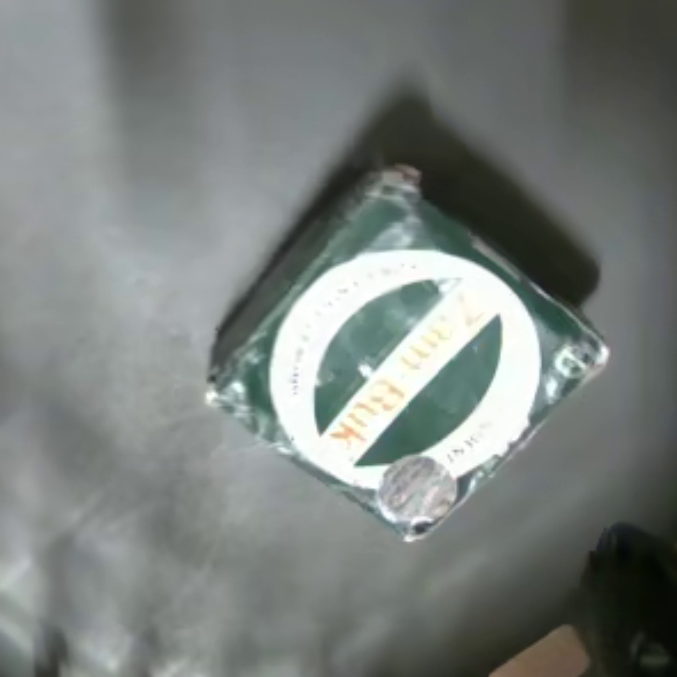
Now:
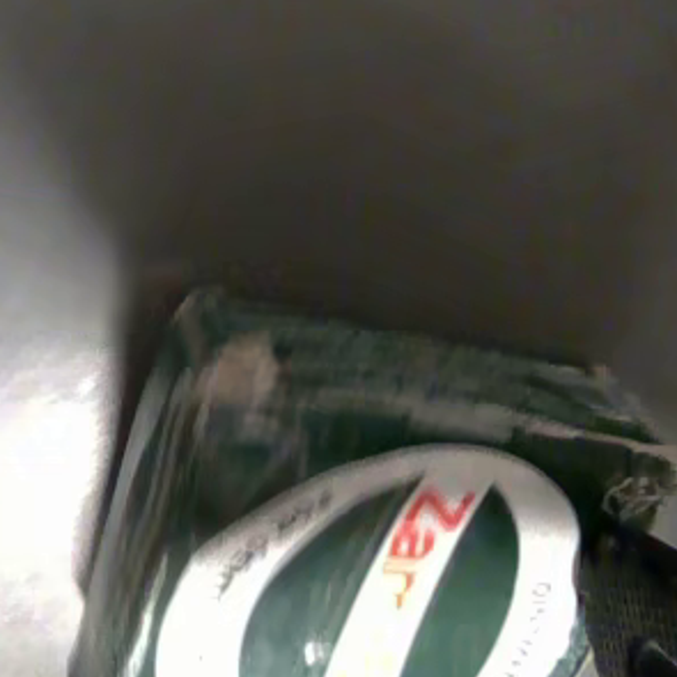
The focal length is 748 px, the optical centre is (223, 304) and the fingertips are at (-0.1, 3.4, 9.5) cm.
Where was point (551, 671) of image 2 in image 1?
[487, 459]
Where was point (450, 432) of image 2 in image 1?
[490, 263]
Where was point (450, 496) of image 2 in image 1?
[476, 306]
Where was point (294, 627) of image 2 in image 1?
[365, 341]
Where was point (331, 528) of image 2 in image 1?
[410, 286]
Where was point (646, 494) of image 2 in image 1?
[581, 363]
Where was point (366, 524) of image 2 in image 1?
[425, 295]
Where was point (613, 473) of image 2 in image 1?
[567, 337]
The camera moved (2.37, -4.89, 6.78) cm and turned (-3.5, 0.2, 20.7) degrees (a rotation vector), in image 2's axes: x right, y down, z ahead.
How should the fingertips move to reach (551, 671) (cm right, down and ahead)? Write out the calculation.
Match in image 1: (487, 459)
Lens distortion: small
Corrected for the turn = (487, 459) rotated by (3.5, -0.2, -20.7) degrees = (512, 311)
Disparity in y = 311 - 671 = -360 px
Pixels from centre = 311 - 304 = 7 px
Depth = (focal length * move down - pixels from centre * move ahead) / disparity = (748 * (-4.89) - 7 * 6.78) / (-360) = (-3657.72 - 47.46) / (-360) = -3705.18 / (-360) = 10.3 cm
Right of the camera = (x - centre x) * depth / focal length = (551 - 223) * 10.3 / 748 = 4.5 cm
Down from the camera = (y - centre y) * depth / focal length = (671 - 304) * 10.3 / 748 = 5.1 cm
From the fingertips = (right, down, depth) - fingertips = (4.5, 5.1, 10.3) - (-0.1, 3.4, 9.5) = (4.6, 1.7, 0.8) cm
If I closed now, would that point be between the fingertips? no
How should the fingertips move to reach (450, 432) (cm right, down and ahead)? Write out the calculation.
Match in image 1: (490, 263)
Lens distortion: small
Corrected for the turn = (490, 263) rotated by (3.5, -0.2, -20.7) degrees = (449, 126)
Disparity in y = 126 - 432 = -306 px
Pixels from centre = 126 - 304 = -178 px
Depth = (focal length * move down - pixels from centre * move ahead) / disparity = (748 * (-4.89) - (-178) * 6.78) / (-306) = (-3657.72 - (-1206.84)) / (-306) = -2450.88 / (-306) = 8.0 cm
Right of the camera = (x - centre x) * depth / focal length = (450 - 223) * 8.0 / 748 = 2.4 cm
Down from the camera = (y - centre y) * depth / focal length = (432 - 304) * 8.0 / 748 = 1.4 cm
From the fingertips = (right, down, depth) - fingertips = (2.4, 1.4, 8.0) - (-0.1, 3.4, 9.5) = (2.5, -2.0, -1.5) cm
If I closed now, would that point be between the fingertips? no
